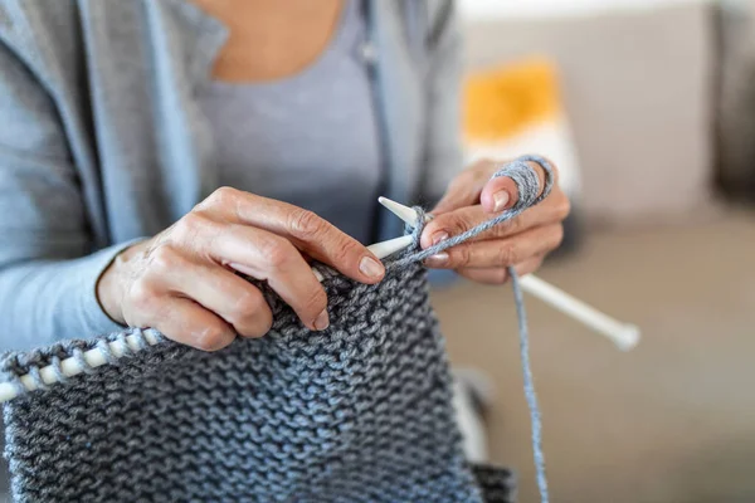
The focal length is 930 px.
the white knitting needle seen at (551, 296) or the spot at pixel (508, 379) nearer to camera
The white knitting needle seen at (551, 296) is closer.
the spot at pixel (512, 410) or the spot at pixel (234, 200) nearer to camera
The spot at pixel (234, 200) is closer.
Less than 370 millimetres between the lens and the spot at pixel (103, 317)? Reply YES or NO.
NO
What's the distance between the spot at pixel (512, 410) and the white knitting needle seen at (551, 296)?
That's roughly 260 millimetres.
